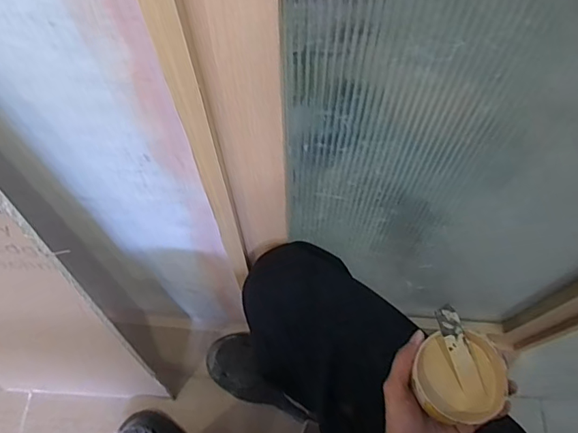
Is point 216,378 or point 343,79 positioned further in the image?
point 216,378

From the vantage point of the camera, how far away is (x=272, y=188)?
0.456m

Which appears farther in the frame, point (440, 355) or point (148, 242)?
point (148, 242)

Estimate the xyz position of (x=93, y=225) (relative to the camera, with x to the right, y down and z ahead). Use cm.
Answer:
(-23.5, 1.0, 58.5)

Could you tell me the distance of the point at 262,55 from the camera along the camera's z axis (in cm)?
29.6

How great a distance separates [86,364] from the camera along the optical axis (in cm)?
90.9

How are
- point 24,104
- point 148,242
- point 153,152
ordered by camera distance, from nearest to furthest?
point 24,104 → point 153,152 → point 148,242

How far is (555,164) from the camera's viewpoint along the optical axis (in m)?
0.562

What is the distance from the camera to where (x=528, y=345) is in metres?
0.999

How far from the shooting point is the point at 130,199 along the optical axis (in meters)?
0.512

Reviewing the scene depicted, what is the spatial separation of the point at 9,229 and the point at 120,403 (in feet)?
2.066

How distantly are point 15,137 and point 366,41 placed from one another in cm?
30.8

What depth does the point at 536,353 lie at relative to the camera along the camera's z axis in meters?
0.997

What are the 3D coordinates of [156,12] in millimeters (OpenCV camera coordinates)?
(-69, -107, 256)

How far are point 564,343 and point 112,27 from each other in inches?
40.40

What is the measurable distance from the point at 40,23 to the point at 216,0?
0.386 ft

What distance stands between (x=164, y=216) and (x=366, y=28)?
33.1 centimetres

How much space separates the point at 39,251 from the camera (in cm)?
46.0

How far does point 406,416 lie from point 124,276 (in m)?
0.495

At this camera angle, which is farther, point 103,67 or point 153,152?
point 153,152

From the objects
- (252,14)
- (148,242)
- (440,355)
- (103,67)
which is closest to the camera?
(252,14)

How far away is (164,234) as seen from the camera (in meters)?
0.597

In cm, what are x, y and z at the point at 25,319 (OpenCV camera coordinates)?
(-38.9, 15.3, 72.3)
